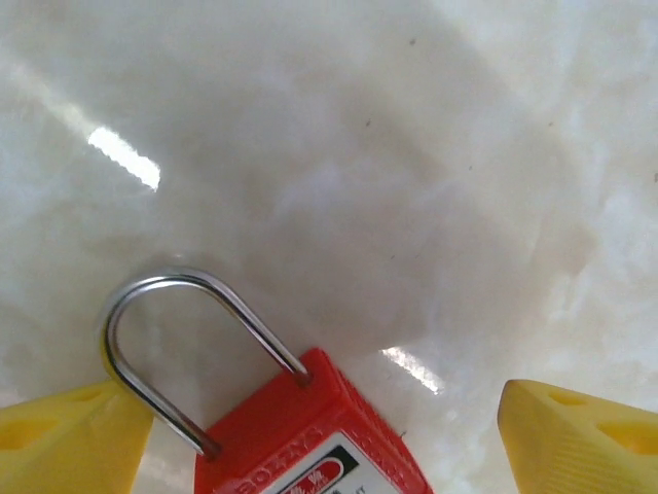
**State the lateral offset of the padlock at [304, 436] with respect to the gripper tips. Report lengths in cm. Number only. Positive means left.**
0.4

